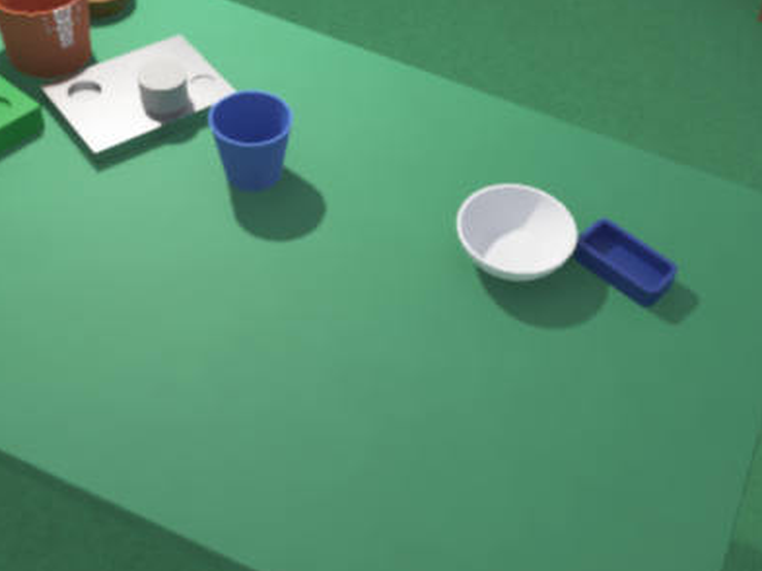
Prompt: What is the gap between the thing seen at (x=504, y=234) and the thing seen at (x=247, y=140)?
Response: 194 mm.

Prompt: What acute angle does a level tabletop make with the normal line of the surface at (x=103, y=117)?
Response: 90 degrees.

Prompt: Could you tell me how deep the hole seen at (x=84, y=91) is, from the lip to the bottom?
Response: 11 mm.

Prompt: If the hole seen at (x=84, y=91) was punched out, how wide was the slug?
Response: 38 mm.

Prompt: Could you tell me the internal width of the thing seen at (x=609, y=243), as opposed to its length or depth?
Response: 42 mm.

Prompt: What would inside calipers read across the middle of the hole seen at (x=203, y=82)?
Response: 28 mm.

